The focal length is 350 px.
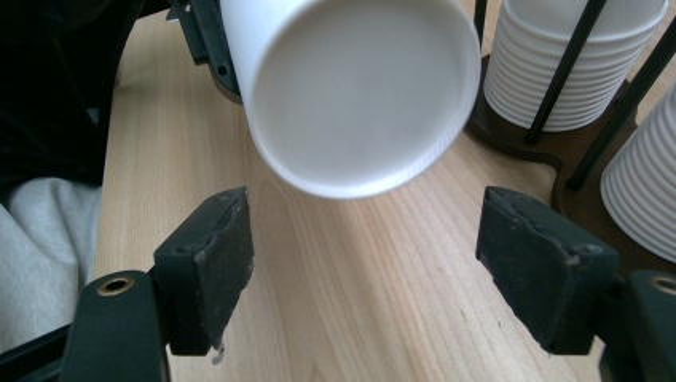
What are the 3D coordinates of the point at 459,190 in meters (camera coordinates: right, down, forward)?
(0.077, 0.000, 0.218)

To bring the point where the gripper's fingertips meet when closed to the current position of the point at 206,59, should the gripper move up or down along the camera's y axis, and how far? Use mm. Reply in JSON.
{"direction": "up", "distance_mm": 57}

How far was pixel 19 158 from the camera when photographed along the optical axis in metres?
0.285

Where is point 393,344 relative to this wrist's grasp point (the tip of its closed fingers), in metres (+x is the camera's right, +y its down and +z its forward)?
(0.019, 0.072, 0.063)

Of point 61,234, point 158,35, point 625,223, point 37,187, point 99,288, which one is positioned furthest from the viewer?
point 158,35

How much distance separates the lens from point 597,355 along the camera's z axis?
0.156 m

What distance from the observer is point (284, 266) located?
0.210 metres

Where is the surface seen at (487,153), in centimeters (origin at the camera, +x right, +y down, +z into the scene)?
(9.9, -2.5, 22.9)

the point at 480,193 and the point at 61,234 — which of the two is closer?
the point at 480,193

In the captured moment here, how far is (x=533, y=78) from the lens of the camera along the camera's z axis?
0.632ft

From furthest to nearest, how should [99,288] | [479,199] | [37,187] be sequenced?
[37,187] > [479,199] > [99,288]

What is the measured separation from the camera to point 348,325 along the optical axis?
7.24 inches

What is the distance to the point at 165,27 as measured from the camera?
1.323 ft

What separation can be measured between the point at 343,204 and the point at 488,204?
0.139 m

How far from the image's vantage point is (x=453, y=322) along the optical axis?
17.6cm

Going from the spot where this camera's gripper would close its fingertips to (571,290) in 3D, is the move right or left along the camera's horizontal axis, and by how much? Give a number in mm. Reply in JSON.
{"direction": "right", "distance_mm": 36}

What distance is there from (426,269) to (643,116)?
0.578 feet

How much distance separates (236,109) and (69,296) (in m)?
0.181

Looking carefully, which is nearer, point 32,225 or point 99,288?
point 99,288

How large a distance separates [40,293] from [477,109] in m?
0.310

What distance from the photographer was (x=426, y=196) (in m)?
0.219

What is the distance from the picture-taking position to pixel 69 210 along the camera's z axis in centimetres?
28.3

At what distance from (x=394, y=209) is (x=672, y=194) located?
12.8cm

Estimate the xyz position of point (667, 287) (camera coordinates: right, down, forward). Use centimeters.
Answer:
(5.8, 1.7, 6.1)

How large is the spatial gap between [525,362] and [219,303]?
0.504ft

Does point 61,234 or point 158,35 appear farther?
point 158,35

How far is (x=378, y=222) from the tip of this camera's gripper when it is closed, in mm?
105
